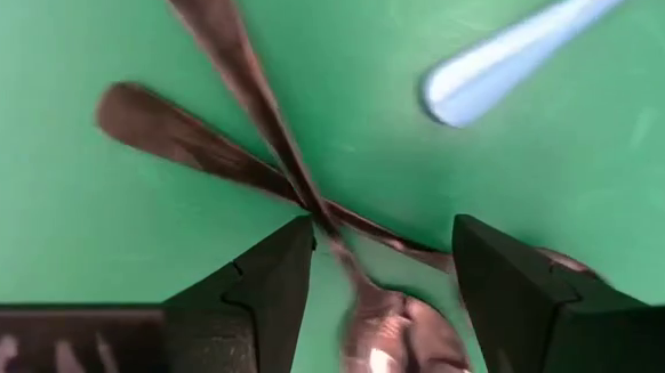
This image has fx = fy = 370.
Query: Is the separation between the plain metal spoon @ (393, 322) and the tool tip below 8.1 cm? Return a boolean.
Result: True
